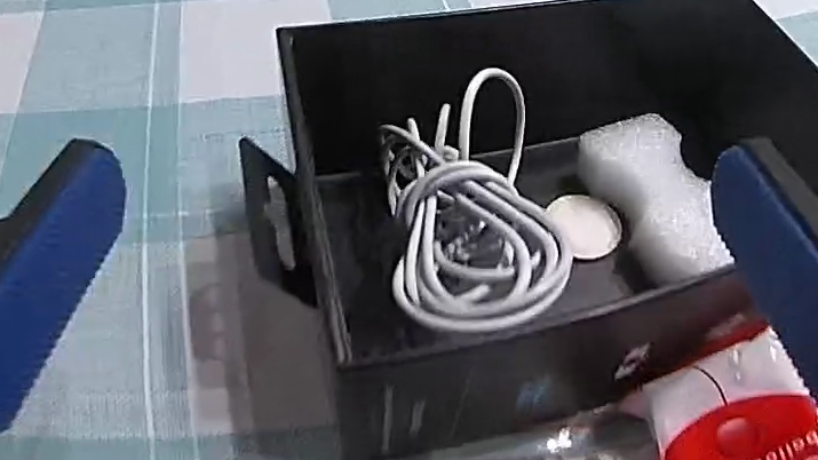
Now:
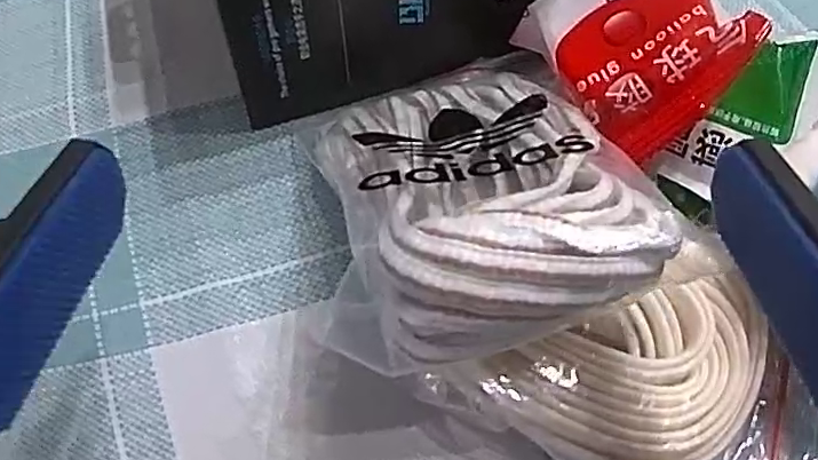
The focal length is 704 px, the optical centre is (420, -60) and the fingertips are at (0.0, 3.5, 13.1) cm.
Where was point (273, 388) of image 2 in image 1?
out of view
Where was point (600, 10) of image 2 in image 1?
[716, 412]
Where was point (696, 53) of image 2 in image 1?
out of view
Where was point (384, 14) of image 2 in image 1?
[503, 404]
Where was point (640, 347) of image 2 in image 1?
out of view
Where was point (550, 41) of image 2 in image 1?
[662, 433]
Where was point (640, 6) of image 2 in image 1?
[755, 415]
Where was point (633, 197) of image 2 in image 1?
out of view
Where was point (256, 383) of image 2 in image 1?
out of view
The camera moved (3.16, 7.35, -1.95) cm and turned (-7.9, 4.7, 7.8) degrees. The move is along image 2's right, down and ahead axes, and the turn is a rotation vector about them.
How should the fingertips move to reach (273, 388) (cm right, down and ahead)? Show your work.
Match in image 1: out of view, so can't triangulate
Estimated depth ≈ 13.4 cm
Right of the camera ≈ -3.3 cm
Down from the camera ≈ 10.2 cm
Offset = (right, down, depth) − fingertips = (-3.3, 10.2, 13.4) − (0.0, 3.5, 13.1) = (-3.3, 6.7, 0.3) cm
Would the fingertips close on that exact spot? no
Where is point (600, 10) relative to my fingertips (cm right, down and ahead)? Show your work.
Match in image 1: (716, 412)
Lens distortion: too large to triangulate
Estimated depth ≈ 18.1 cm
Right of the camera = (x − centre x) × depth / focal length = (600 − 420) × 18.1 / 704 = 4.6 cm
Down from the camera = (y − centre y) × depth / focal length = (10 − (-60)) × 18.1 / 704 = 1.8 cm
Offset = (right, down, depth) − fingertips = (4.6, 1.8, 18.1) − (0.0, 3.5, 13.1) = (4.6, -1.7, 5.0) cm
Would the fingertips close on that exact spot? no
